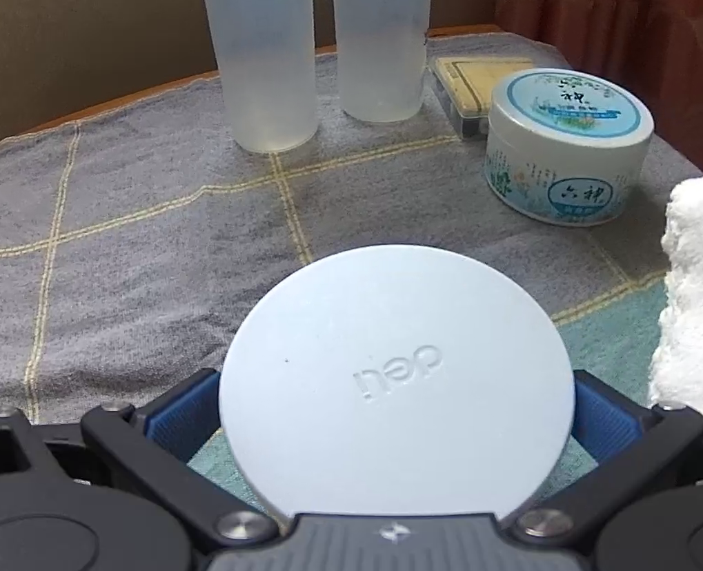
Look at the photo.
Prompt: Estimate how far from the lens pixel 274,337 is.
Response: Approx. 5.5 in.

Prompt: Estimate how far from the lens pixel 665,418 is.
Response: Approx. 3.4 in.

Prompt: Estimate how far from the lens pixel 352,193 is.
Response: Approx. 11.9 in.

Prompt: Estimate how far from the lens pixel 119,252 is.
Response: Approx. 11.0 in.

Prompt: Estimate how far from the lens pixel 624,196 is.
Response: Approx. 10.2 in.

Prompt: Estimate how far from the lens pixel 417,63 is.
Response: Approx. 12.9 in.

